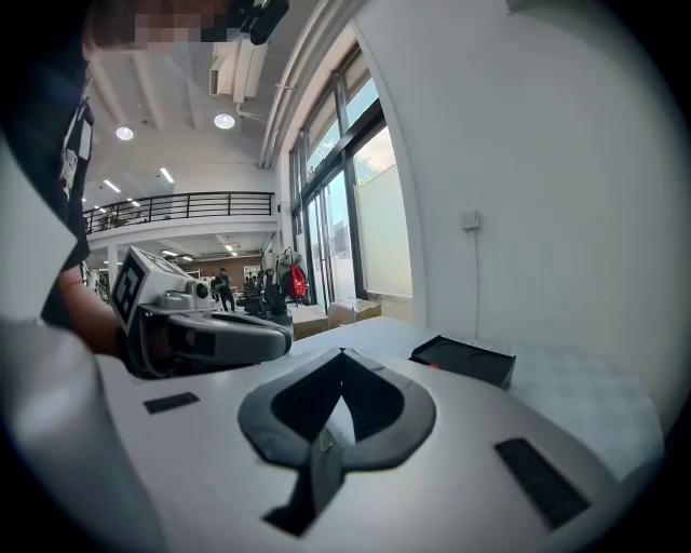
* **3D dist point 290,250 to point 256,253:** 2.7 metres
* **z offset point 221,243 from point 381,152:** 3.0 metres
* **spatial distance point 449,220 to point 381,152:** 1.3 metres
